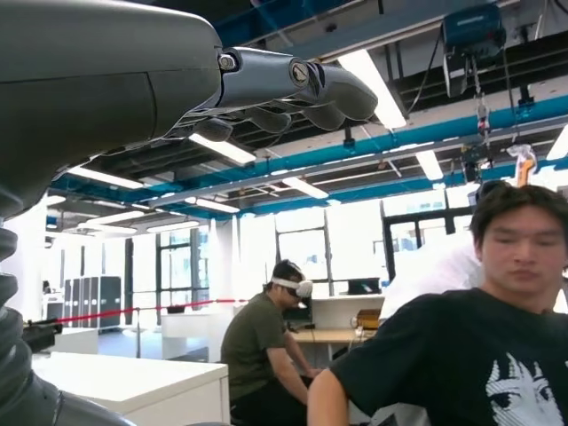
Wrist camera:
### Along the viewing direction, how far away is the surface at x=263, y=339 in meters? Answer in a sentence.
The camera sees the surface at x=263, y=339 at a depth of 1.88 m.

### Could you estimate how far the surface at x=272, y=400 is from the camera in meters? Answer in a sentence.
Along the camera's viewing axis, the surface at x=272, y=400 is 1.85 m out.

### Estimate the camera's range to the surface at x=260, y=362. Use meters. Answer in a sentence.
The estimated depth of the surface at x=260, y=362 from the camera is 1.88 m.

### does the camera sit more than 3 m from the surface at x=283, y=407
No

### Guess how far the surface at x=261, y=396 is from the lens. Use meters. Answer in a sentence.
Relative to the camera, the surface at x=261, y=396 sits at a depth of 1.85 m.

